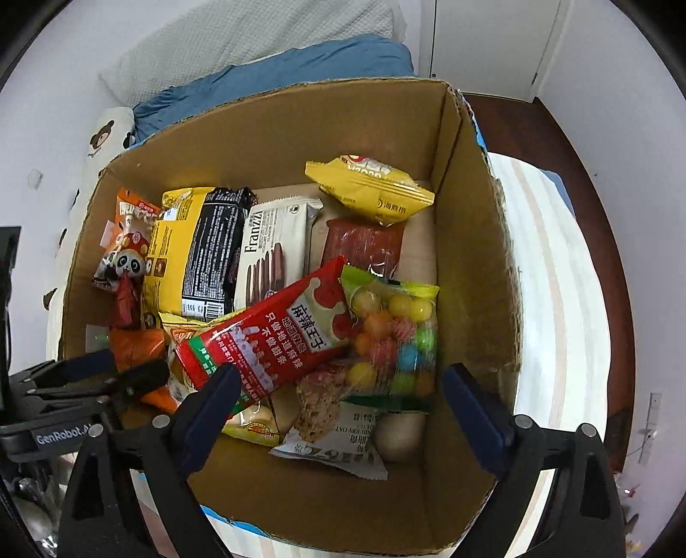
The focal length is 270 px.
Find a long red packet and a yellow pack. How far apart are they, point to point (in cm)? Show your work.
Long red packet: at (299, 328), depth ≈ 16.9 cm
Yellow pack: at (382, 192), depth ≈ 15.9 cm
Difference across the image ≈ 10.1 cm
Depth difference = 16.9 - 15.9 = 1.0 cm
Total distance = √(difference across the image² + depth difference²) = √(10.1² + 1.0²) = 10.1 cm
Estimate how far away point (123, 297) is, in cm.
18.9
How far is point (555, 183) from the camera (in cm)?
24.4
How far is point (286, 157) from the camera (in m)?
0.196
